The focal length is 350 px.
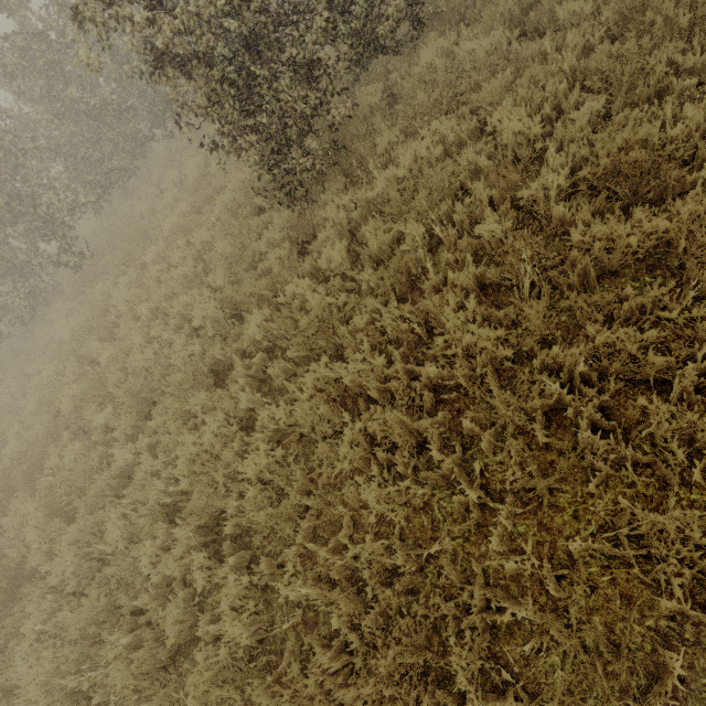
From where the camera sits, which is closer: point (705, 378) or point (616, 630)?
point (616, 630)

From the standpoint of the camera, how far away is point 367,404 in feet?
13.8

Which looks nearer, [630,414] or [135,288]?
[630,414]

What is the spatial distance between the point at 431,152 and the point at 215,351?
4.39m

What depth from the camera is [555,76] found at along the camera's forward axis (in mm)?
4688

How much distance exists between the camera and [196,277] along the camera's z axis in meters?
7.28

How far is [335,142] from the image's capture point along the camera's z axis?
5.89 metres

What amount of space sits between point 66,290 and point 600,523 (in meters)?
13.6

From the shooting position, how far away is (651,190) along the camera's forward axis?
337 cm

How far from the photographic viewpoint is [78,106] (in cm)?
1011

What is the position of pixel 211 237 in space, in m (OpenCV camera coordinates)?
(-3.09, -2.51, 7.69)

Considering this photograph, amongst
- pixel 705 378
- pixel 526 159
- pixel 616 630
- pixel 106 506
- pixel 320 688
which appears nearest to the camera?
pixel 616 630

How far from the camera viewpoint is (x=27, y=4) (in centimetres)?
827

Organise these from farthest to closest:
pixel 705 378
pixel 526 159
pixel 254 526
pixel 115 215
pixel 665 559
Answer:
pixel 115 215
pixel 526 159
pixel 254 526
pixel 705 378
pixel 665 559

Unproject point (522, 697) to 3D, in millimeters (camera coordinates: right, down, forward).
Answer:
(1121, 2283, 2338)

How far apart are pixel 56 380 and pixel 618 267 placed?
11293 millimetres

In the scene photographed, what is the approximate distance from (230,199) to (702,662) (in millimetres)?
9040

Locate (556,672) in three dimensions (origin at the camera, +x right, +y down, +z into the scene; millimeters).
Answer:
(1411, 2214, 2447)

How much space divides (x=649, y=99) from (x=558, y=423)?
379 cm

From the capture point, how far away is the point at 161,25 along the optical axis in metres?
4.43

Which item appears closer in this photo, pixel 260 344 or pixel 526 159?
pixel 526 159

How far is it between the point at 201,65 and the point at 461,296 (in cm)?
447

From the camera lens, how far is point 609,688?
207 centimetres
